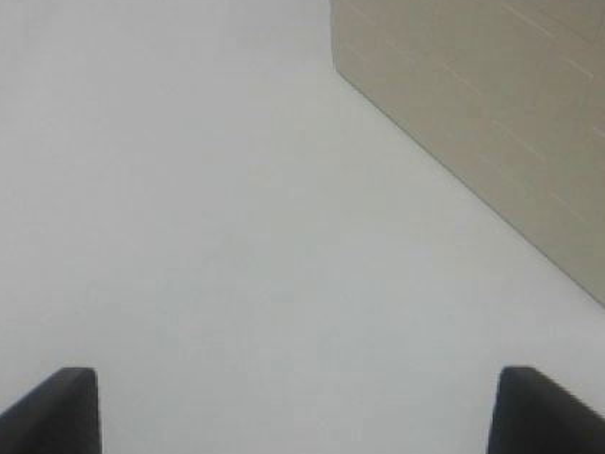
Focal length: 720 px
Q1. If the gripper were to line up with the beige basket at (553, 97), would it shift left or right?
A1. right

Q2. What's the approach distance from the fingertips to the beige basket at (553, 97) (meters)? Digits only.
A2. 0.259

